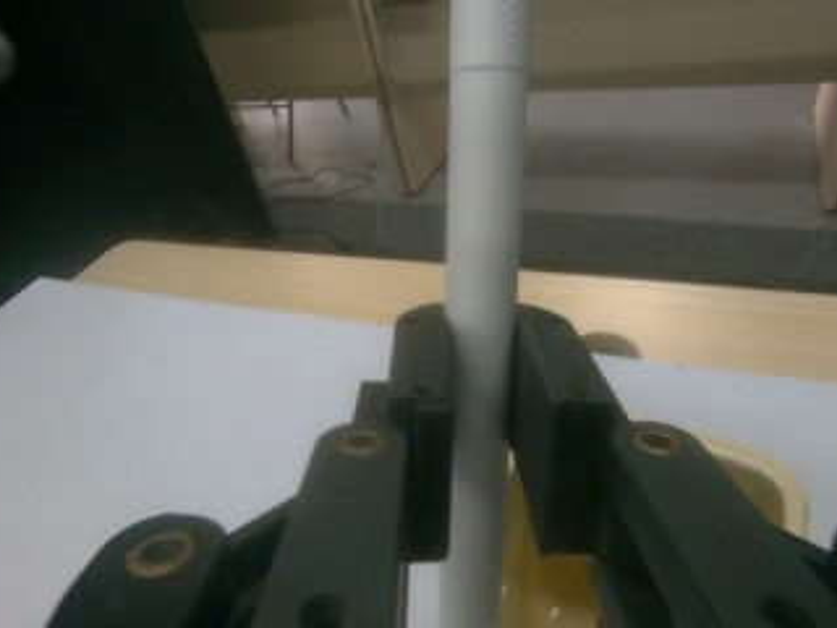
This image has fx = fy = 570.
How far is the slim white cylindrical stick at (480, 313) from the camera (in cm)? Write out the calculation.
True span ≈ 1.0 cm
Opposite edges: (448, 313), (513, 314)
Span in pixels = √((513 − 448)² + (314 − 313)²) = 65 px
Depth = focal length × true span / span in pixels = 570 × 1.0 / 65 = 8.8 cm
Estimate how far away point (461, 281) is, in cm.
8.8
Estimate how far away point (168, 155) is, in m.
1.293
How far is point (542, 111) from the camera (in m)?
2.148
